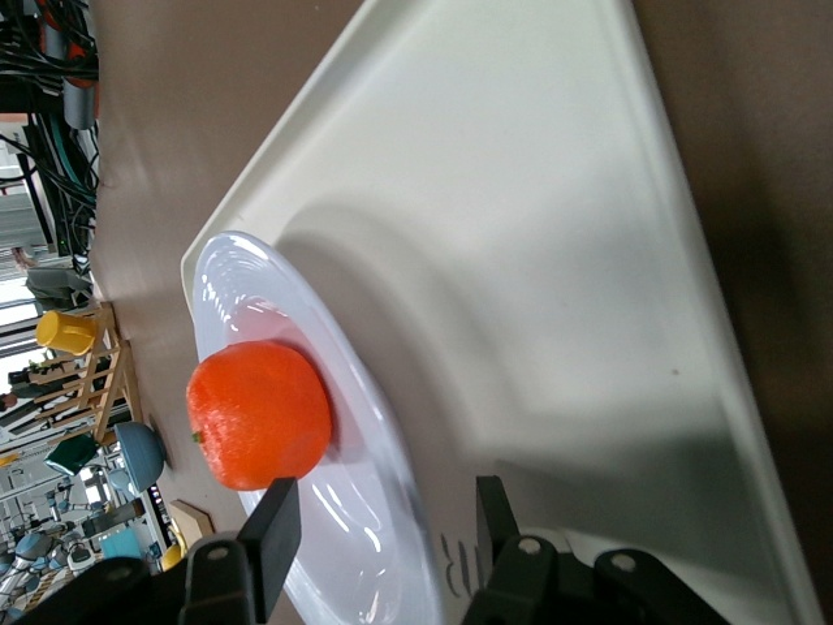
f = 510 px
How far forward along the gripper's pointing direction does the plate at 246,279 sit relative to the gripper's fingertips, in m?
Approximately 0.070 meters.
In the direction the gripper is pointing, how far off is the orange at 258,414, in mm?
About 59 millimeters, forward only.
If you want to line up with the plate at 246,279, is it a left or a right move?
left
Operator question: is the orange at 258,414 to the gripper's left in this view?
Yes
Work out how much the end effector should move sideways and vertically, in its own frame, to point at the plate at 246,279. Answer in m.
It's 0.066 meters to the left and 0.068 meters up in the gripper's frame.
